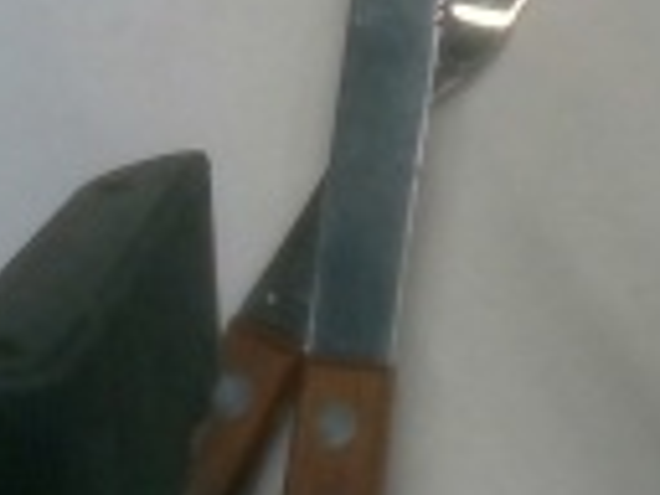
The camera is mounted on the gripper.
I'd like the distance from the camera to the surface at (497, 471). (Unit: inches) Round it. 7
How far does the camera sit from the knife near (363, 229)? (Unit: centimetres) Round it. 17
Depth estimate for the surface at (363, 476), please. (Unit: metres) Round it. 0.16
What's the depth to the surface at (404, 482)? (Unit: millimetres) 171
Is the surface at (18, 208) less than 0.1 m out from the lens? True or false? False.
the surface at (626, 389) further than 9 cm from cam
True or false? True.
